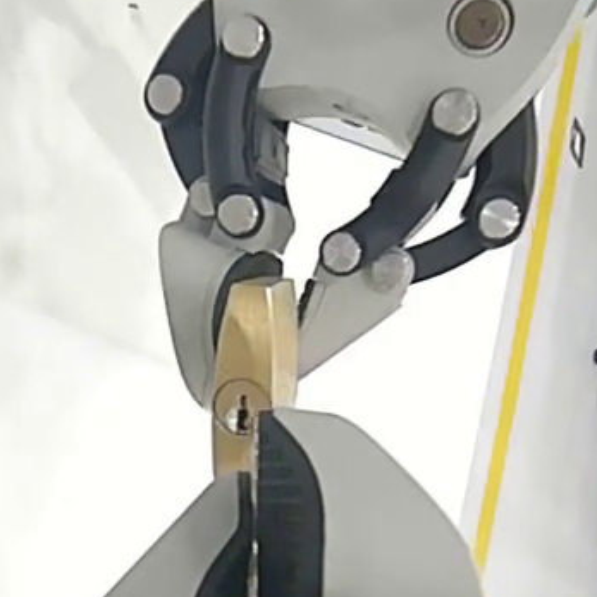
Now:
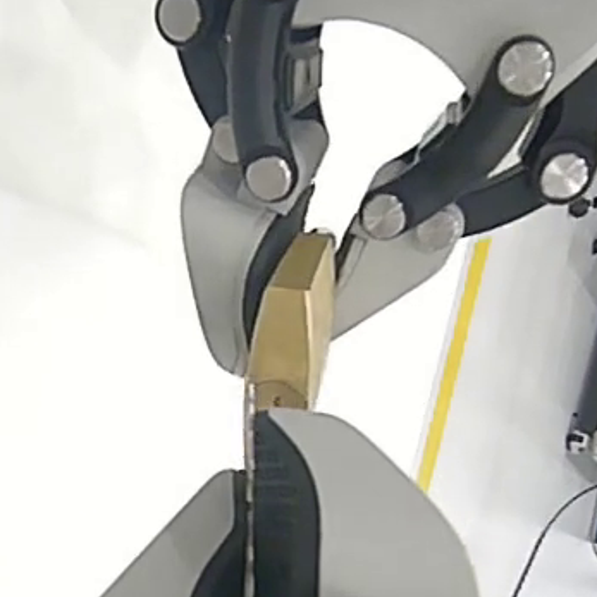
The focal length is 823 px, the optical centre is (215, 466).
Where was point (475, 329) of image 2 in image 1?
[509, 474]
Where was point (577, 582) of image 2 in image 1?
out of view
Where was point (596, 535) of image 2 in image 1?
out of view
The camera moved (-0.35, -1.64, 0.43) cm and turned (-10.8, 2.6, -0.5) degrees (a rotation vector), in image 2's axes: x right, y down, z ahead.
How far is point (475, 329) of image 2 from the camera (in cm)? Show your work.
Same point in image 1: (509, 474)
Lens distortion: small
Without the rotation = (509, 474) rotated by (10.8, -2.6, 0.5) degrees = (472, 321)
Shift in y = 321 - 329 = -8 px, too small to triangulate
Depth by eye ~ 237.2 cm
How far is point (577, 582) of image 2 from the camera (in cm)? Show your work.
Same point in image 1: out of view, so can't triangulate
Depth by eye ~ 373.9 cm
